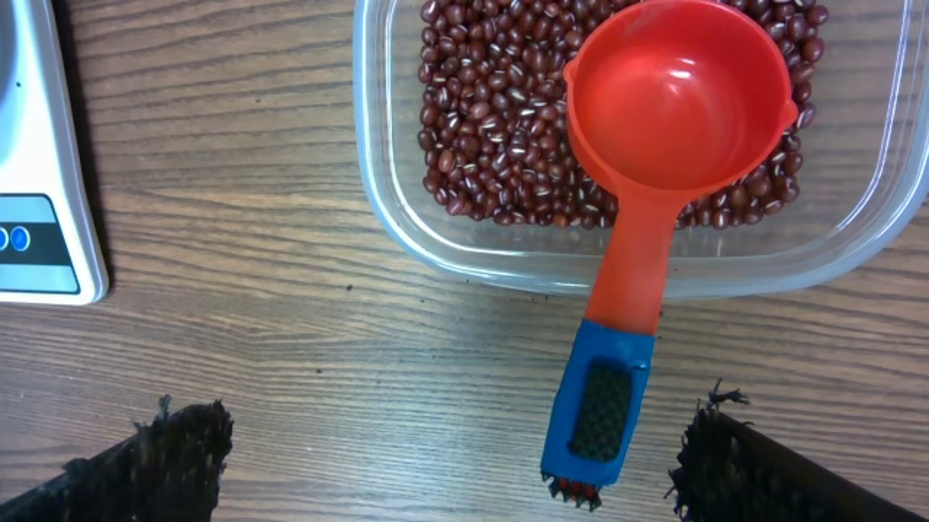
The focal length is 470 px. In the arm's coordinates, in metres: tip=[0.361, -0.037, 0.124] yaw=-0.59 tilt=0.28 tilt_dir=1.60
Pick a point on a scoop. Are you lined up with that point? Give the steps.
Scoop: pixel (682, 109)
Going straight down, the gripper lands at: (508, 276)
Error right in the image ≈ 0.060 m
Error up in the image ≈ 0.070 m
Image right, in the arm's axes = (cos(yaw), sin(yaw)) = (cos(-0.59), sin(-0.59)) = (0.831, -0.556)
Image up, in the arm's axes = (-sin(yaw), cos(yaw)) = (0.556, 0.831)
Move = error right × image right + error up × image up = 0.060 × (0.831, -0.556) + 0.070 × (0.556, 0.831) = (0.089, 0.025) m
Target = tip + move = (0.361, -0.037) + (0.089, 0.025) = (0.450, -0.012) m
Distance to move = √(0.089² + 0.025²) = 0.092 m
Lined up (within 0.02 m)? 0.092 ≥ 0.02, so no
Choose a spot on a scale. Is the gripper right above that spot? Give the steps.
Scale: pixel (52, 270)
Going straight down, the gripper lands at: (508, 276)
Error right in the image ≈ -0.242 m
Error up in the image ≈ -0.003 m
Image right, in the arm's axes = (cos(yaw), sin(yaw)) = (cos(-0.59), sin(-0.59)) = (0.831, -0.556)
Image up, in the arm's axes = (-sin(yaw), cos(yaw)) = (0.556, 0.831)
Move = error right × image right + error up × image up = -0.242 × (0.831, -0.556) + (-0.003) × (0.556, 0.831) = (-0.203, 0.132) m
Target = tip + move = (0.361, -0.037) + (-0.203, 0.132) = (0.158, 0.095) m
Distance to move = √((-0.203)² + 0.132²) = 0.242 m
Lined up (within 0.02 m)? 0.242 ≥ 0.02, so no
